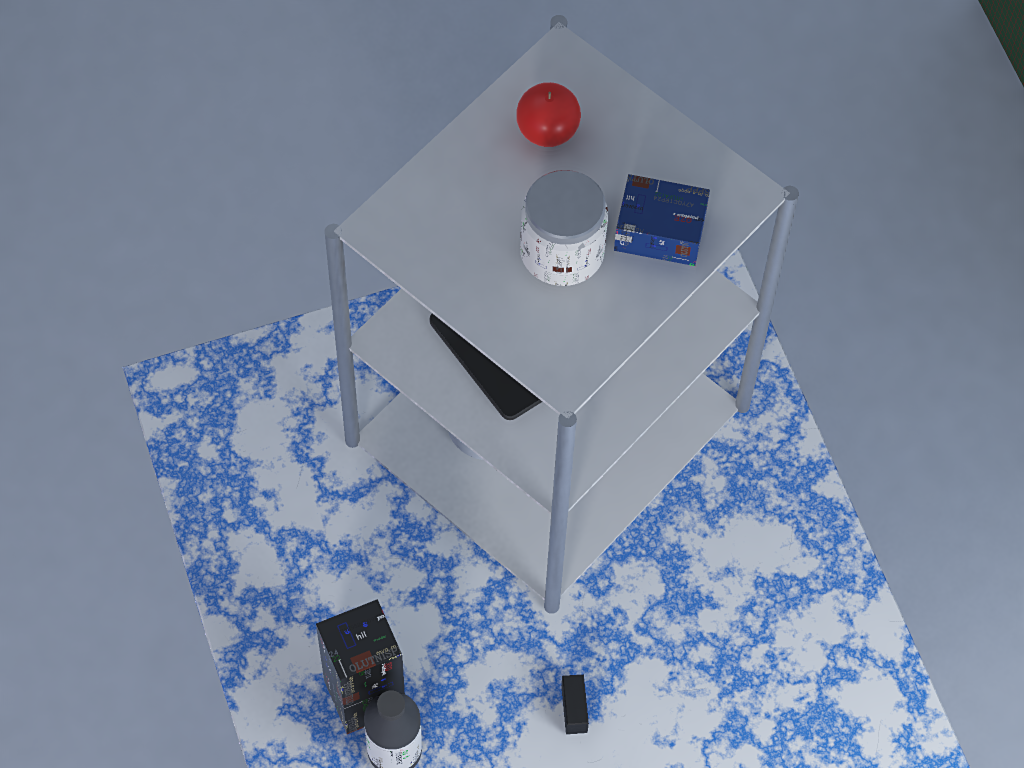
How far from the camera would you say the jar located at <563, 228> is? about 2.45 metres
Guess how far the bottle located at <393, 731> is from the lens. about 2.71 metres
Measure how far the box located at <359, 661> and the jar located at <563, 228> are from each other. about 0.55 metres
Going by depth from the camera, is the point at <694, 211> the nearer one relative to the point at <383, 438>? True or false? true
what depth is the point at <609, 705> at about 2.86 metres
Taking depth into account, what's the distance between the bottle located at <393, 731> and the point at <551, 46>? about 0.76 metres
